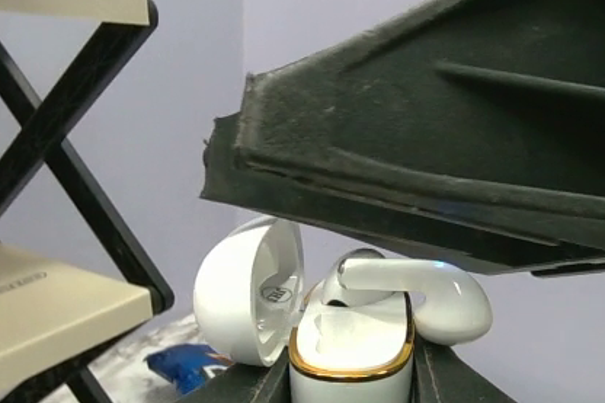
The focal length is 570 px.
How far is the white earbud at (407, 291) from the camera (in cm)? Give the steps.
True span ≈ 3.4 cm
Endpoints: (336, 266), (492, 321)
Apparent span = √((492 - 336)² + (321 - 266)²) = 165 px
Distance = focal length × true span / apparent span = 570 × 3.4 / 165 = 11.7 cm
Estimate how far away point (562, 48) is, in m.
0.11
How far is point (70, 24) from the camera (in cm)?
60.3
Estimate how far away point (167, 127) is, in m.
0.75
